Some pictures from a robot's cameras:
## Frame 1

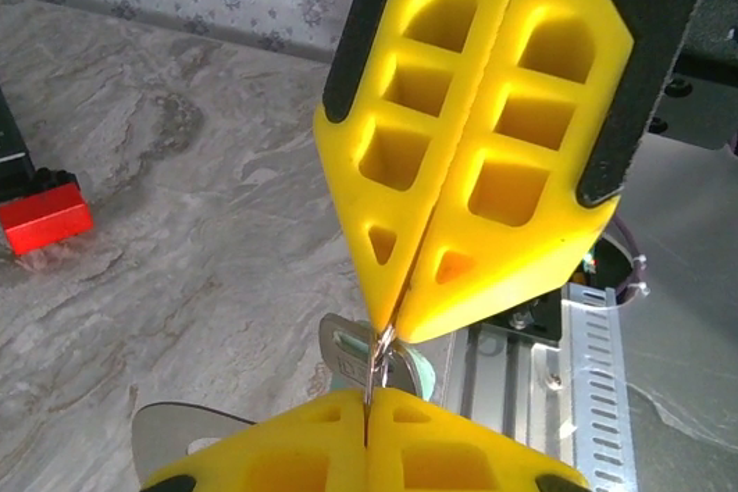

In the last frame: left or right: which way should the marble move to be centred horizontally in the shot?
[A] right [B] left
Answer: [A] right
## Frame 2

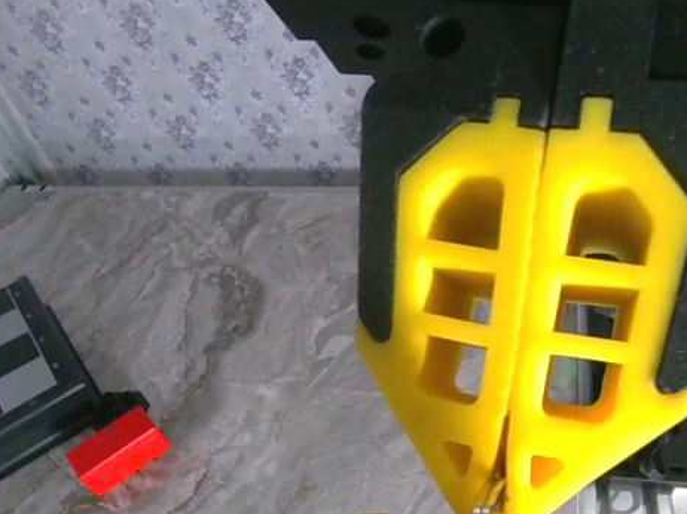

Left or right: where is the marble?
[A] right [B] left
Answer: [B] left
